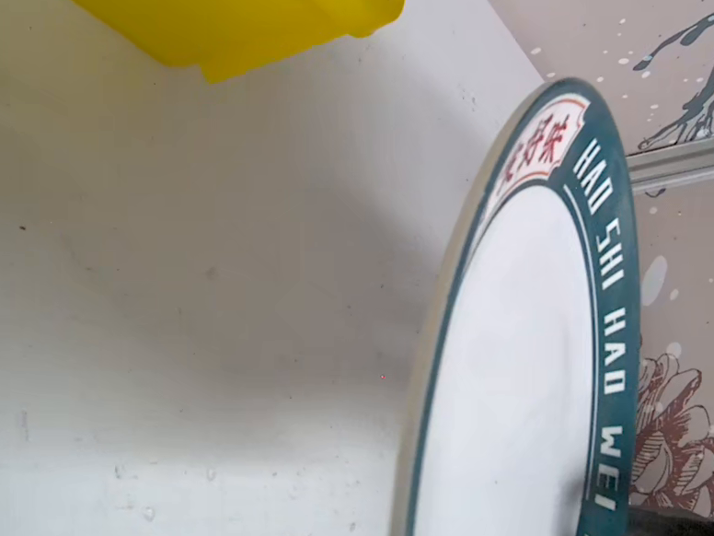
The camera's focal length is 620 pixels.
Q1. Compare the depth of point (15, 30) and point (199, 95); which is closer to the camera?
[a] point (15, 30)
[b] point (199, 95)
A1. [a]

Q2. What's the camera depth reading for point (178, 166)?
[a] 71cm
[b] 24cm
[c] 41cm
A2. [b]

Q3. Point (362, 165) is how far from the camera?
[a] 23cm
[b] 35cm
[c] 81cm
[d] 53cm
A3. [b]

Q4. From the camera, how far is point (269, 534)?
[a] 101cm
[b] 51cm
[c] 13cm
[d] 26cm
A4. [d]

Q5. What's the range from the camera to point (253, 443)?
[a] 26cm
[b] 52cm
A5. [a]

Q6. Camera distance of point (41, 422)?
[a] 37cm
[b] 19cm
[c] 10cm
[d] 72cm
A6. [b]

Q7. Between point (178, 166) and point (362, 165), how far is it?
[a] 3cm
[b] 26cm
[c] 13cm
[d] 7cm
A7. [c]

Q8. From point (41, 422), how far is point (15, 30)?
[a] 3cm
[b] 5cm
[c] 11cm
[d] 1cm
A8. [c]

